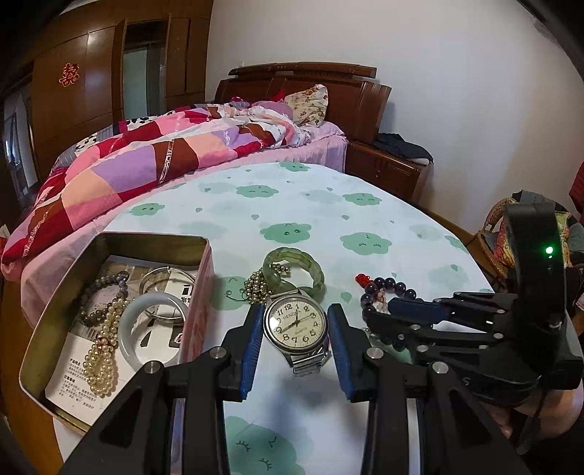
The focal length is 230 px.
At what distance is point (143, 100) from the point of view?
7.858 ft

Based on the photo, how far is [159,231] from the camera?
0.27 metres

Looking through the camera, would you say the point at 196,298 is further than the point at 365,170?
No

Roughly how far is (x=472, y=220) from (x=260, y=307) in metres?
1.83

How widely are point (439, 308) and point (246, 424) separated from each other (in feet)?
0.56

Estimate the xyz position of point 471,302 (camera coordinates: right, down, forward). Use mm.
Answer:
(148, 42, 142)

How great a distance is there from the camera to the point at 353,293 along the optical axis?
224 millimetres

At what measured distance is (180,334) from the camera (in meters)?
0.17

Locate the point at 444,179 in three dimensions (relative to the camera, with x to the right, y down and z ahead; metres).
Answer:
(1.108, -0.530, 1.326)

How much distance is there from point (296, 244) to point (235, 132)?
95.8 centimetres

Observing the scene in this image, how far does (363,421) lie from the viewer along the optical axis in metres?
0.12

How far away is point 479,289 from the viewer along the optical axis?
221 millimetres

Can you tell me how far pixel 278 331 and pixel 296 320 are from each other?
1.1 cm

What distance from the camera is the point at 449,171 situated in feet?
4.17

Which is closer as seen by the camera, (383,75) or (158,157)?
(158,157)

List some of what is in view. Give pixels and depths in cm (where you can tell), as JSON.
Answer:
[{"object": "green jade bracelet", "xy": [294, 265]}, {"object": "white bangle", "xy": [152, 329]}, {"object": "wristwatch", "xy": [296, 326], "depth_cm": 11.2}, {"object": "bed", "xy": [164, 154], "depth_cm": 68.7}, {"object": "tabletop", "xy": [365, 205], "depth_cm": 35.9}, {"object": "pearl strand", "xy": [104, 351]}]

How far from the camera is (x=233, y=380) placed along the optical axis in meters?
0.07

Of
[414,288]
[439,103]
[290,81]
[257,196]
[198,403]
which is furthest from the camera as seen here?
[290,81]
